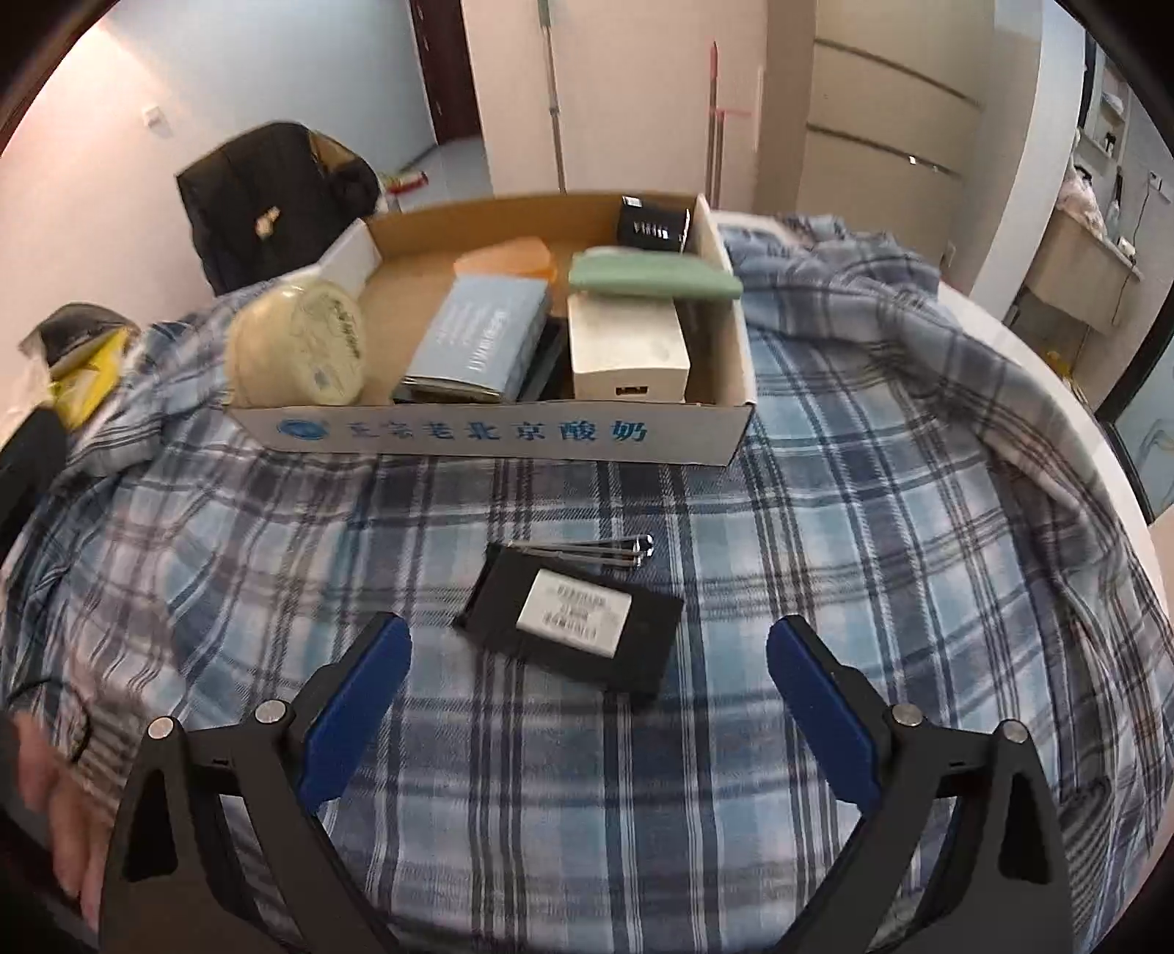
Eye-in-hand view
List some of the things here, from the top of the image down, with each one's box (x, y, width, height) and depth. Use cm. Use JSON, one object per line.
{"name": "white box", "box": [226, 193, 530, 272], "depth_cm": 27.6}
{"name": "black box", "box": [616, 197, 75, 56], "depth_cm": 22.7}
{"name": "orange plastic object", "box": [453, 237, 105, 46], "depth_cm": 23.5}
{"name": "green soap bar", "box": [568, 248, 175, 51], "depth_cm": 16.7}
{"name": "blue-gray box", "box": [401, 275, 148, 128], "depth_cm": 17.6}
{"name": "white box", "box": [568, 293, 122, 111], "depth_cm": 16.4}
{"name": "metal tweezers", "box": [505, 534, 150, 35], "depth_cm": 15.5}
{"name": "black box", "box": [453, 544, 230, 156], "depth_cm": 13.2}

